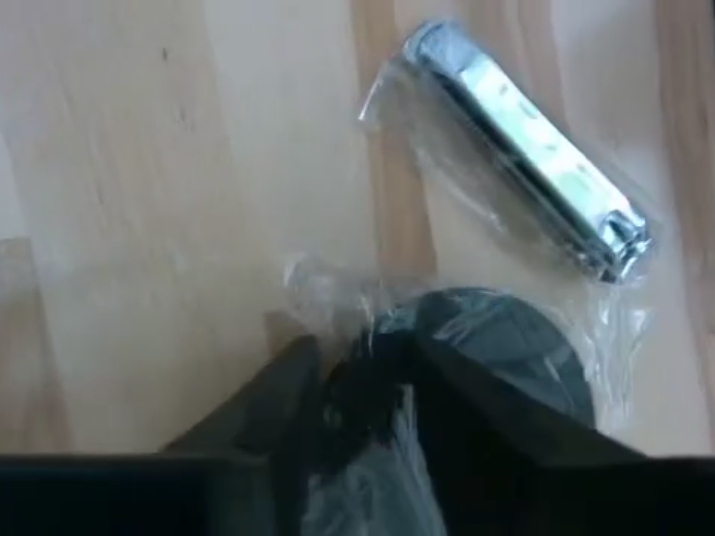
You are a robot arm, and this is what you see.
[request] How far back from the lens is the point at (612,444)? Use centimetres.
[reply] 6.3
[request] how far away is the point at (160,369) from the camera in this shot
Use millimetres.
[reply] 92
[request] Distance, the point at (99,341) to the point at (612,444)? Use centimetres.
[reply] 8.6
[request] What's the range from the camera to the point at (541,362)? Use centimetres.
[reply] 11.2
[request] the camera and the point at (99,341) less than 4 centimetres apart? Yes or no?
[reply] no
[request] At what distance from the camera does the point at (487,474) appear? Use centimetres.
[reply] 6.9
